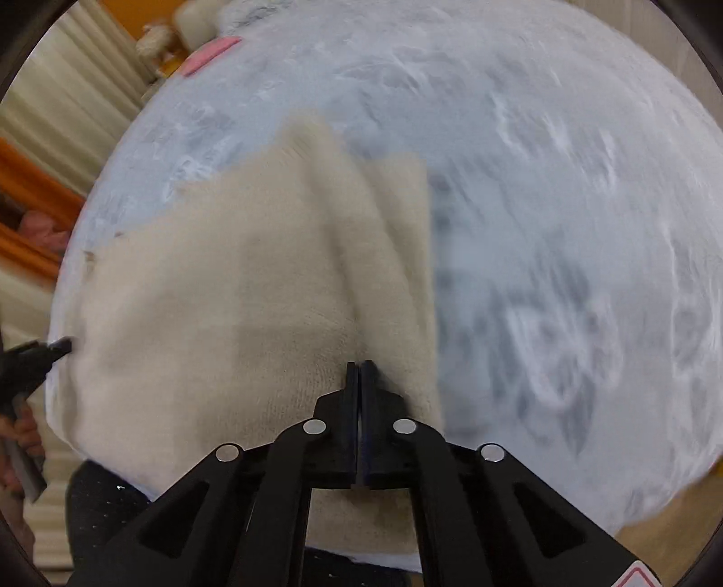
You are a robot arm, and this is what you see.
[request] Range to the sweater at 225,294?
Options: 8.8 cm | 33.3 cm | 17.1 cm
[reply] 17.1 cm
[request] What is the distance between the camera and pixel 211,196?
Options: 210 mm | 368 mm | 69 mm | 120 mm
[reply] 210 mm
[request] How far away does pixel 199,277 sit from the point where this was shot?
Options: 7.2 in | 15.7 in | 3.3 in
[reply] 7.2 in
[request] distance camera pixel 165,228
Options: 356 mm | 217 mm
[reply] 217 mm
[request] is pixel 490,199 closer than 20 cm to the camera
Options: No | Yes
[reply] Yes
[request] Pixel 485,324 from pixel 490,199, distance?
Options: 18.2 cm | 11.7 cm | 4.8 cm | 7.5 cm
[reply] 7.5 cm
